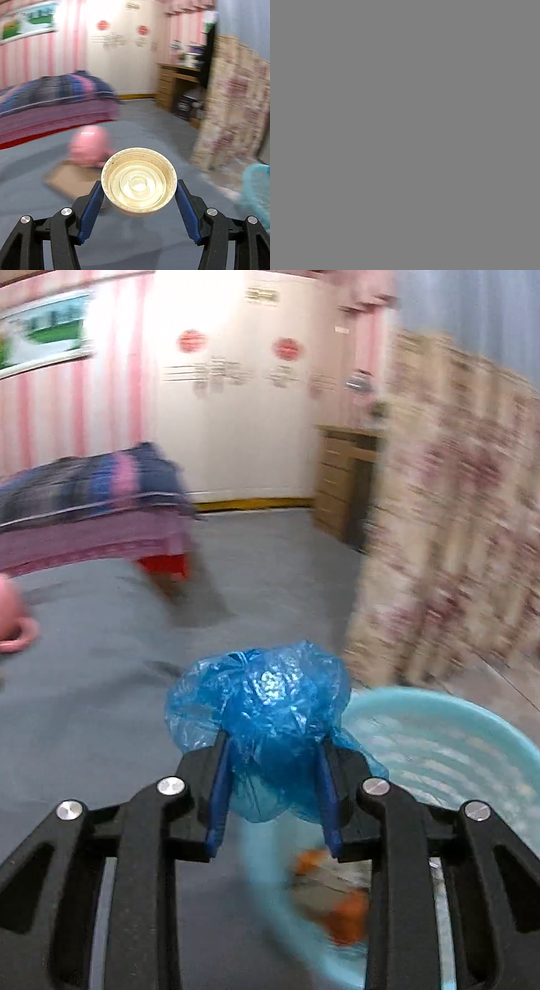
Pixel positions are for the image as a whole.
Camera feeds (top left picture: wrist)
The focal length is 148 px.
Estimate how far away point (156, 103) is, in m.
2.421
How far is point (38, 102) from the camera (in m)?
0.878
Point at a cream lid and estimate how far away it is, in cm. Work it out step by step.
Pixel: (139, 183)
Endpoints: (101, 180), (177, 180)
Size in pixels = 177 - 101 = 76 px
Physical size: about 5.8 cm
Distance from the camera = focal length * physical size / size in pixels = 148 * 5.8 / 76 = 11.3 cm
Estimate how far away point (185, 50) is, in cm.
205.2
